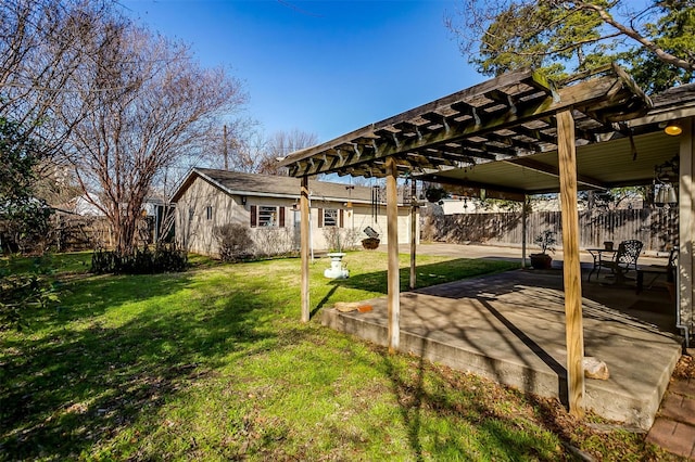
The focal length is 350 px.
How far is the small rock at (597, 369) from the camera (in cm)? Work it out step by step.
Edges: (583, 368), (608, 368)
Actual span ~ 20.0 cm
Span in pixels = 608 - 583 = 25 px
Depth = focal length * actual span / span in pixels = 350 * 20.0 / 25 = 280.0 cm
